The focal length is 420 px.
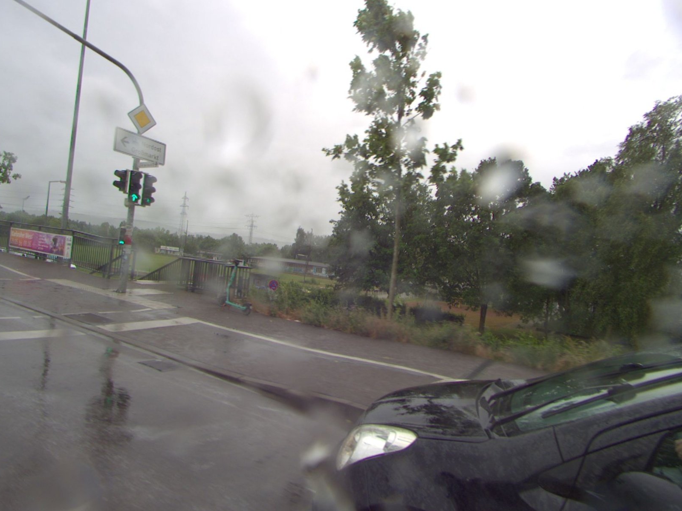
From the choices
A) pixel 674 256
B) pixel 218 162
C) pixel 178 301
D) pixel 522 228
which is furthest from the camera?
pixel 522 228

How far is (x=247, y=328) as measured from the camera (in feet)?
27.1

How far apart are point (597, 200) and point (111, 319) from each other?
115ft

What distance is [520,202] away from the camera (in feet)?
124

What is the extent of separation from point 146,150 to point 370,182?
612cm

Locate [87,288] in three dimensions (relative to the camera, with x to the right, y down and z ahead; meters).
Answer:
(-6.92, 0.88, 11.14)

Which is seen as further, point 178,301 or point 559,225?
point 559,225

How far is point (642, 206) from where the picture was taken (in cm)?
2734

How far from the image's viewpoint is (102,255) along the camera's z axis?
1395cm

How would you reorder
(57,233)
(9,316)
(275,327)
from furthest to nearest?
(57,233)
(275,327)
(9,316)

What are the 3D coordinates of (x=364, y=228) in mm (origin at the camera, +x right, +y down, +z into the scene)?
(2011, -2216, 36806)

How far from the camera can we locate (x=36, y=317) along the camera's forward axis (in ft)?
23.4

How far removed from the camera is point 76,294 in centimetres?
999

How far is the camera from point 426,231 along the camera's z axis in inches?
1389

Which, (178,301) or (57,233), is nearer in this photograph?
(178,301)

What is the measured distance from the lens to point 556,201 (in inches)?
1275

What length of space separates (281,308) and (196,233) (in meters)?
3.26

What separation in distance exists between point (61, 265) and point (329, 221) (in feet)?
89.2

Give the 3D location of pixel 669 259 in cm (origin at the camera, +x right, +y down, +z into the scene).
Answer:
(1967, 24, 2622)

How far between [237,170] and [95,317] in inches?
235

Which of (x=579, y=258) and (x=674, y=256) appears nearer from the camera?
(x=674, y=256)

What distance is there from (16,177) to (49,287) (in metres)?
16.2

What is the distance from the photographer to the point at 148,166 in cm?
1215
